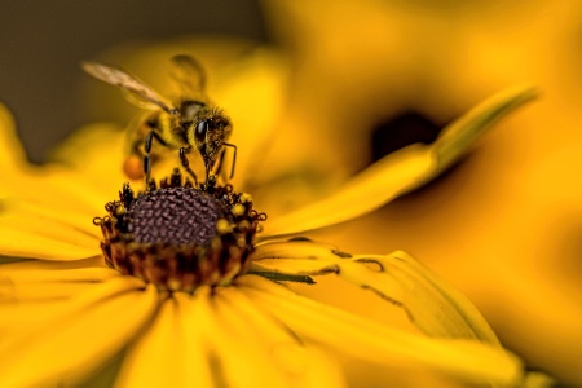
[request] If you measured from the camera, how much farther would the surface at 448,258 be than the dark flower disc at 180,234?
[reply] About 4.7 cm further away.
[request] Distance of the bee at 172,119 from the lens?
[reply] Close to 19.7 cm.
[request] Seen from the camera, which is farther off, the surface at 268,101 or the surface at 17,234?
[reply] The surface at 268,101 lies farther out.
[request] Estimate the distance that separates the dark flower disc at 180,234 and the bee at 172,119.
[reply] I get 2.2 cm.
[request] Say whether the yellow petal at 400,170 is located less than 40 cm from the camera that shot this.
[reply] yes
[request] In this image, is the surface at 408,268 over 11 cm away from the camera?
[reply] yes
